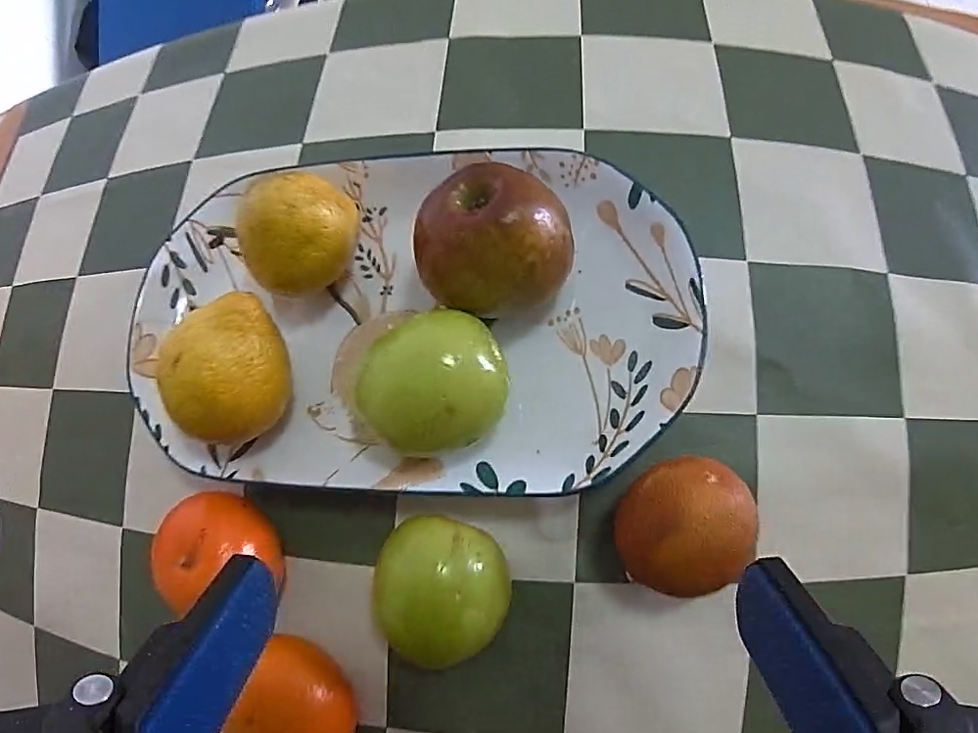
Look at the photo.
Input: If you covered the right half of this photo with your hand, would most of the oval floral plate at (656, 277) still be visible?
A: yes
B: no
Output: B
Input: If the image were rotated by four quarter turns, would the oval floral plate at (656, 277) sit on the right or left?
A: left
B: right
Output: B
